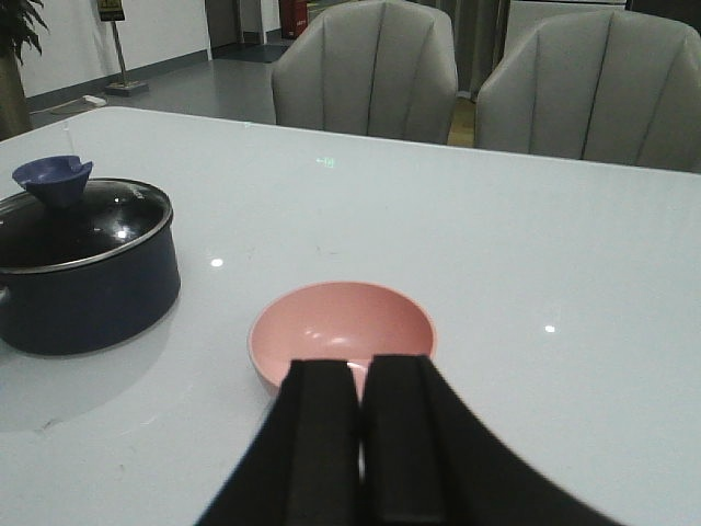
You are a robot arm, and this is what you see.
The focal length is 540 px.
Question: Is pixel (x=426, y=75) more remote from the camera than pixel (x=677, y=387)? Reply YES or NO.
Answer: YES.

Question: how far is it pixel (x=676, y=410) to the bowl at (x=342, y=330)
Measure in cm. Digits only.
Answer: 25.4

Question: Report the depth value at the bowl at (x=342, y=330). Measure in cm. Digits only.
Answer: 44.1

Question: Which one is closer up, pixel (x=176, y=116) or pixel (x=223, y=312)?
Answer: pixel (x=223, y=312)

